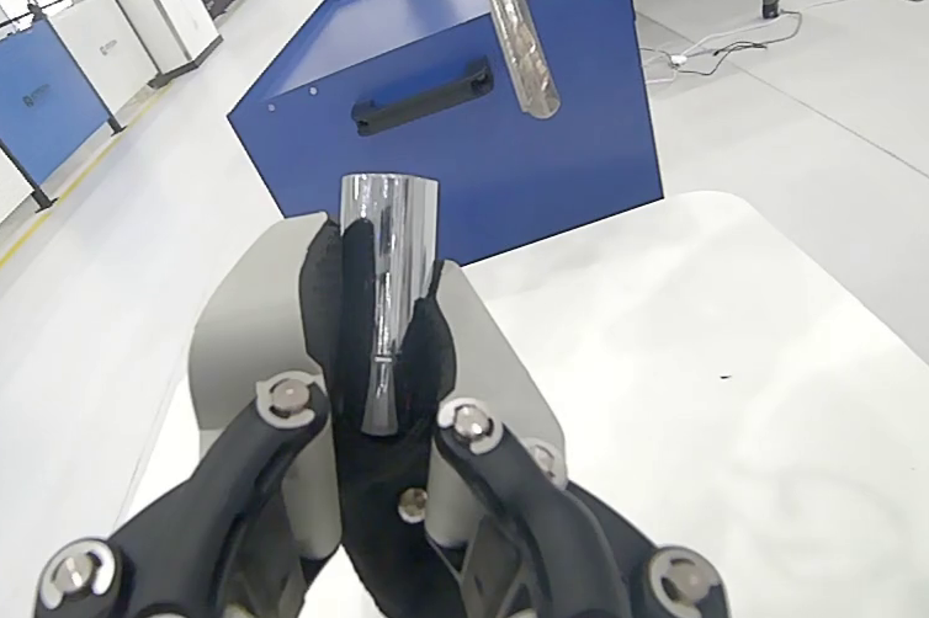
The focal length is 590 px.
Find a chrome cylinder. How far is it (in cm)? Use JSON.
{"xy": [397, 207], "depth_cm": 11.5}
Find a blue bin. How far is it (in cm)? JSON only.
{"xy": [392, 80], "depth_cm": 58.4}
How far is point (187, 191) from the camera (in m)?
3.200
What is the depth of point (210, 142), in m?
3.755
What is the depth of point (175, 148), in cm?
400.7
